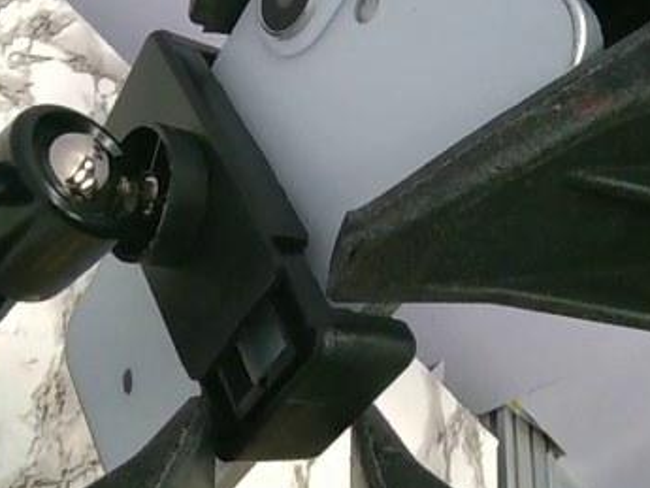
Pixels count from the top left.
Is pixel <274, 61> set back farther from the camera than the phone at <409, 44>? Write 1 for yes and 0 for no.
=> 1
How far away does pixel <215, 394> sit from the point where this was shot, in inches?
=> 4.9 in.
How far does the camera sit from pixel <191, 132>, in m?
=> 0.137 m.
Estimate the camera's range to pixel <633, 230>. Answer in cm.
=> 11.8 cm.
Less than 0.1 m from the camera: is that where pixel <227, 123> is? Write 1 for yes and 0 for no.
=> 0
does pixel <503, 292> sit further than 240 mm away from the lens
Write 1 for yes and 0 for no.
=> 0
